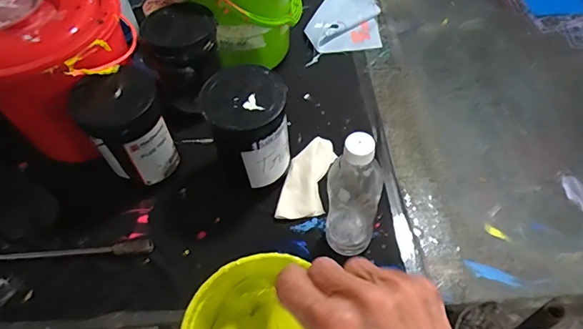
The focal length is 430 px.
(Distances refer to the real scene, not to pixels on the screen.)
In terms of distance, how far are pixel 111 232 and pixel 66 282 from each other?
8.3 centimetres

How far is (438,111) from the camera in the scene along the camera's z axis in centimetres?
69.1

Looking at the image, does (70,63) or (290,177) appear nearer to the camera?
(70,63)

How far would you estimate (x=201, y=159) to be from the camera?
2.167 ft

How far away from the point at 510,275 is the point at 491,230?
0.197 feet

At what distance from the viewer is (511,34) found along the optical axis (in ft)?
2.506

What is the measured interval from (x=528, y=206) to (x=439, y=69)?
0.899 feet

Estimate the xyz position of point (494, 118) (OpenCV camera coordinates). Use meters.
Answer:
(0.318, -0.072, 0.675)

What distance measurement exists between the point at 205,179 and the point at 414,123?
0.334 metres

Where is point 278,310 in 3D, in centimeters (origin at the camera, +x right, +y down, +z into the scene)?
(-1.1, 12.2, 35.9)

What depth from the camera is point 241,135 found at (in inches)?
20.46

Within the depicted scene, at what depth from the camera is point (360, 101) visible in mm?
700

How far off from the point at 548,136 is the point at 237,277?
533 mm

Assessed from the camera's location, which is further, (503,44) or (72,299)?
(503,44)

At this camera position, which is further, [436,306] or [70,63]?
[70,63]

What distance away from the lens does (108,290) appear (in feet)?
1.822

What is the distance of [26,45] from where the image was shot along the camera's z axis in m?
0.557

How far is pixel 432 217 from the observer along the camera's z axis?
590 millimetres

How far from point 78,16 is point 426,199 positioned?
1.703 ft

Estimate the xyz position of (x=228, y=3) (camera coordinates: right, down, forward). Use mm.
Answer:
(-87, -222, 595)

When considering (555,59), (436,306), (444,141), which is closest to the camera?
(436,306)

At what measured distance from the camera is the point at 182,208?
0.619 meters

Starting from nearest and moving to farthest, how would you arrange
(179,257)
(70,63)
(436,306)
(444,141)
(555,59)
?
(436,306) < (70,63) < (179,257) < (444,141) < (555,59)
